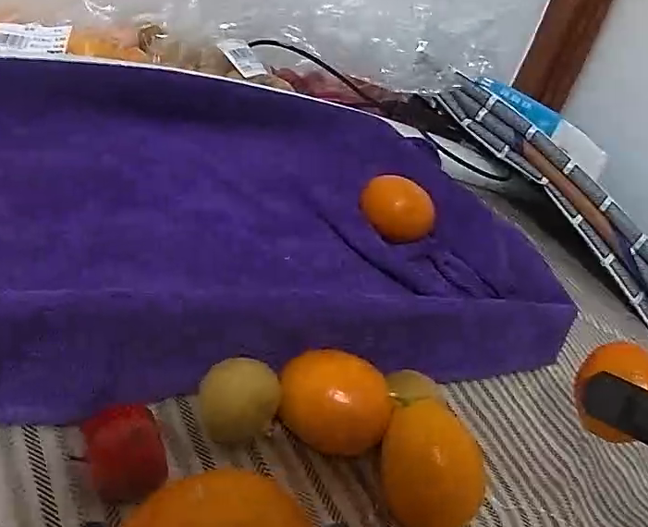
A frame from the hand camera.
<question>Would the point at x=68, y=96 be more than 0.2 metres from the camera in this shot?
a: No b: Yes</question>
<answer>b: Yes</answer>
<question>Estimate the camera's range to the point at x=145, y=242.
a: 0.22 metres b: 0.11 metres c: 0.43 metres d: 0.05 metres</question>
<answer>a: 0.22 metres</answer>
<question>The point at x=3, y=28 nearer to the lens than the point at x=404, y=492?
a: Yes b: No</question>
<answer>b: No</answer>
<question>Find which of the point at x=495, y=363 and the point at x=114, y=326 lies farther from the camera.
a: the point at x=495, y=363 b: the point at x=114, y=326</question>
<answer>a: the point at x=495, y=363</answer>
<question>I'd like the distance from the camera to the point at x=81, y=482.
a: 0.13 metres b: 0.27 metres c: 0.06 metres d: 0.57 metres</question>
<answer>a: 0.13 metres</answer>
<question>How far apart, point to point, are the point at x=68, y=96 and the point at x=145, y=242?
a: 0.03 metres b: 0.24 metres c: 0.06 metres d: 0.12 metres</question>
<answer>d: 0.12 metres</answer>
